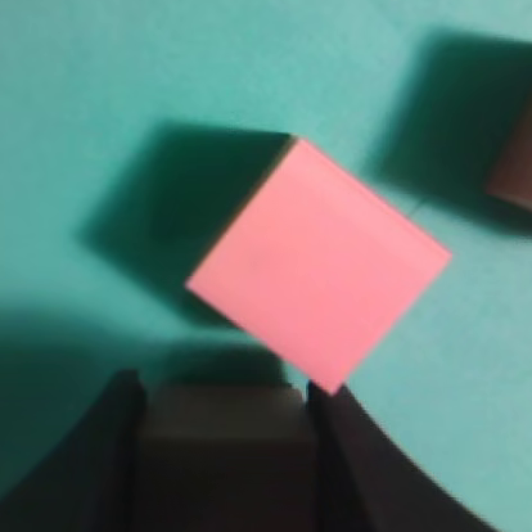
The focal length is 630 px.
The cube at pixel <319, 265> is at a depth of 10.0 cm.
Width-wise, the cube at pixel <319, 265> comes in at 3.0 cm.
